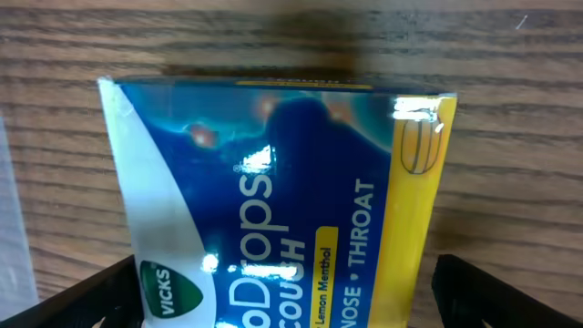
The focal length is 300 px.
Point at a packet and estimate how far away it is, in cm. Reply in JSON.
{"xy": [280, 171], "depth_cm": 6.4}
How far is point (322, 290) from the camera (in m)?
0.072
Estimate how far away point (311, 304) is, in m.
0.074
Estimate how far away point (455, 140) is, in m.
0.094
